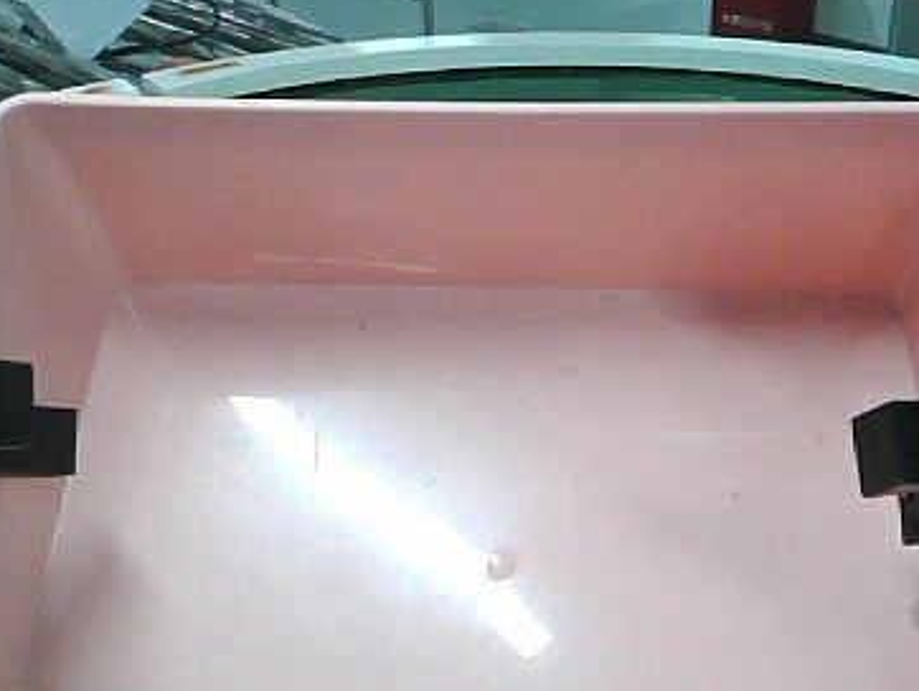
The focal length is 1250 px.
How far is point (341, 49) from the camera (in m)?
1.690
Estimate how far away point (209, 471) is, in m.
0.432
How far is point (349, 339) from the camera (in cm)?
46.1
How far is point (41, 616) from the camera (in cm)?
40.4
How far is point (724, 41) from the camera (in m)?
1.724
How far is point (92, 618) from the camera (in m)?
0.407
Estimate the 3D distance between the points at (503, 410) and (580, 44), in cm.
135.9
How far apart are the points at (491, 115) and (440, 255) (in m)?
0.077
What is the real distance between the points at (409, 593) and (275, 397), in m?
0.089
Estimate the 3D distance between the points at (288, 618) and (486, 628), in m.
0.064
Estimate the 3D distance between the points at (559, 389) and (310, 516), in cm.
9.8
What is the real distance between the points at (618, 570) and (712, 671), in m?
0.045
